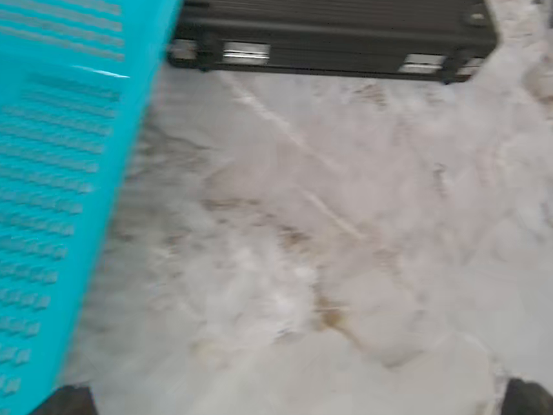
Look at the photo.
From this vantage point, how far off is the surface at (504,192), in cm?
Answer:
38.5 cm
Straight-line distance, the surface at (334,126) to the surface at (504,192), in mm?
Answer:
165 mm
